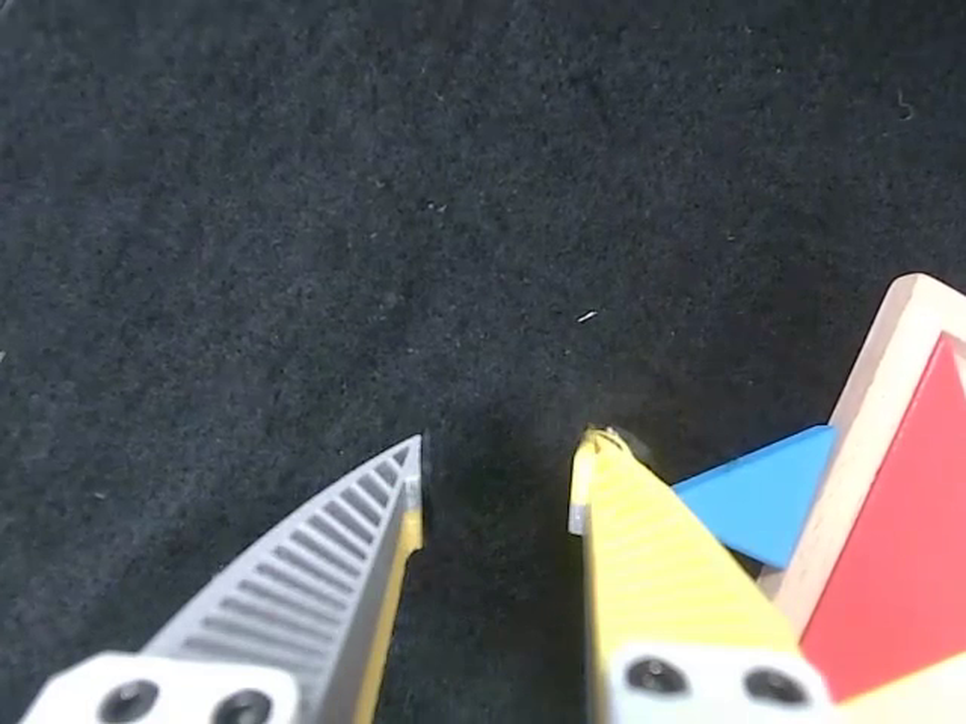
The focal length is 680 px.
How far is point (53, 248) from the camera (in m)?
0.14
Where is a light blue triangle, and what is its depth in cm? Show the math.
Position in the image: (762, 490)
Endpoints: (751, 453), (792, 551)
Size in the image = sqrt((792 - 751)^2 + (551 - 453)^2) = 106 px
Real size ≈ 2.3 cm
Distance = focal length * real size / size in the image = 680 * 2.3 / 106 = 14.8 cm
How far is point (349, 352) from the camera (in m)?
0.15
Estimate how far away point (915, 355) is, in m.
0.15
